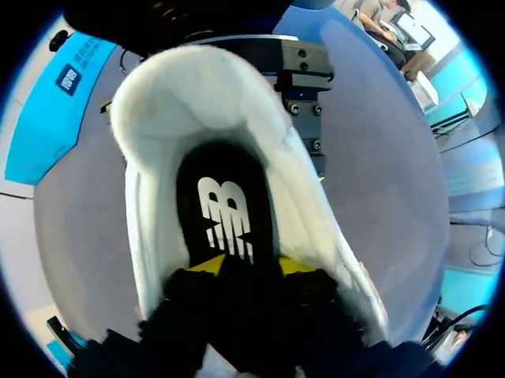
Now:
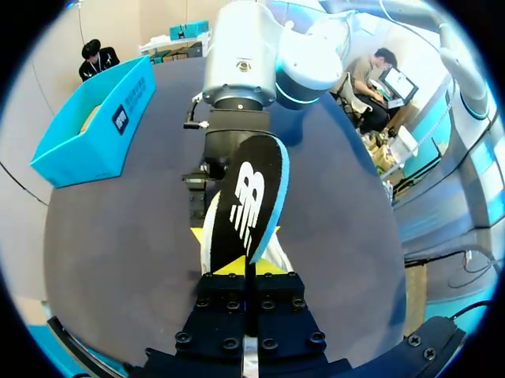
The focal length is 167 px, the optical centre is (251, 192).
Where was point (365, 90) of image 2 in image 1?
[377, 29]
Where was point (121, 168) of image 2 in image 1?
[76, 135]
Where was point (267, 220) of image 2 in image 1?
moved
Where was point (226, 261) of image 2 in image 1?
moved
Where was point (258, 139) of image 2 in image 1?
moved
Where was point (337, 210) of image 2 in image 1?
[391, 150]
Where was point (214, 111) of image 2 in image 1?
moved
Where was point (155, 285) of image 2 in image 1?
[128, 290]
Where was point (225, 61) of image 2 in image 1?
out of view
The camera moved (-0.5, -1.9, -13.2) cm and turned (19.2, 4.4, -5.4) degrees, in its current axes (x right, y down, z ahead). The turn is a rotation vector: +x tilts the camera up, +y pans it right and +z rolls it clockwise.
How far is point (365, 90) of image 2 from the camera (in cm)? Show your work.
Same point in image 1: (377, 29)
Lens distortion: too large to triangulate
Depth by eye ≈ 119.5 cm
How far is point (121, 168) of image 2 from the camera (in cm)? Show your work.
Same point in image 1: (76, 135)
Lens distortion: too large to triangulate
Depth by eye ≈ 27.7 cm
